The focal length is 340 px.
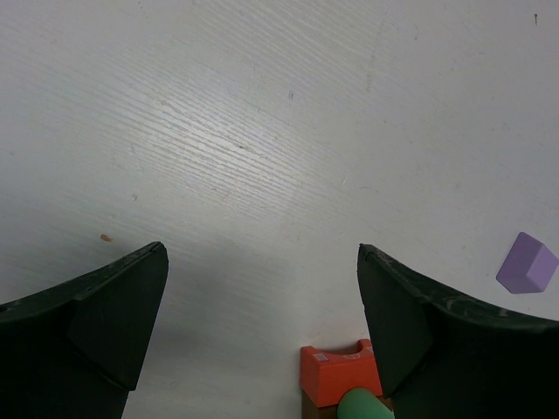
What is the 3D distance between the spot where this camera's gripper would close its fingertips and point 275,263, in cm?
9.4

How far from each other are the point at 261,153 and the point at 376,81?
0.109 metres

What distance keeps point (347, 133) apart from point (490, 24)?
17.5cm

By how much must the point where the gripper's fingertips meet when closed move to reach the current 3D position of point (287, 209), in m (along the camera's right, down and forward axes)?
(0.016, -0.019, 0.092)

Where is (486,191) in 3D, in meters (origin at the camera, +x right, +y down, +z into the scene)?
(0.191, -0.019, 0.304)

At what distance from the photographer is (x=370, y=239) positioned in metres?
0.266

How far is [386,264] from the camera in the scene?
11.5cm

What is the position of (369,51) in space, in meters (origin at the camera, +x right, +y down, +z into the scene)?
(0.073, -0.122, 0.257)

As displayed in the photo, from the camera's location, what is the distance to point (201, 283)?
0.736ft

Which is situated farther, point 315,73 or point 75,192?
point 315,73

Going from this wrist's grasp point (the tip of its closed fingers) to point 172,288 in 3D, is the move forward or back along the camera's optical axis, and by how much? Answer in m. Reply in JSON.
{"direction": "forward", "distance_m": 0.069}

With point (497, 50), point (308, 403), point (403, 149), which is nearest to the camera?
point (308, 403)

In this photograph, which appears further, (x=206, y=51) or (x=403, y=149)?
(x=403, y=149)

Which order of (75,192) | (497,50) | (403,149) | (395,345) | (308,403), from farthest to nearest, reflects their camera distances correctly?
(497,50)
(403,149)
(308,403)
(75,192)
(395,345)

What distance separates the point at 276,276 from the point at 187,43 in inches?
6.44

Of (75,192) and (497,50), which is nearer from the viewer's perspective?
(75,192)

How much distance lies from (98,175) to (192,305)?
0.099 meters

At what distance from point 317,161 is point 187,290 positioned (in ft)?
0.413

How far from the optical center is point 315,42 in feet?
0.793

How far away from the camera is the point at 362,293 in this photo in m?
0.142

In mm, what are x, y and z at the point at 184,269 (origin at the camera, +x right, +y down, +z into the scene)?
(-57, 36, 220)

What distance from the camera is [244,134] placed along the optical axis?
0.229 metres

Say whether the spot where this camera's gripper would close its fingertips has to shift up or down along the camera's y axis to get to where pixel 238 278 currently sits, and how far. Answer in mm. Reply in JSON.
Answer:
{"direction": "down", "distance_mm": 27}

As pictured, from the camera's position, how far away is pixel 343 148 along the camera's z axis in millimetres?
254

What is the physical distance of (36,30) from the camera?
7.35 inches

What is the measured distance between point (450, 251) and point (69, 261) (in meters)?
0.288

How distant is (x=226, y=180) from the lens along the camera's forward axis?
0.743ft
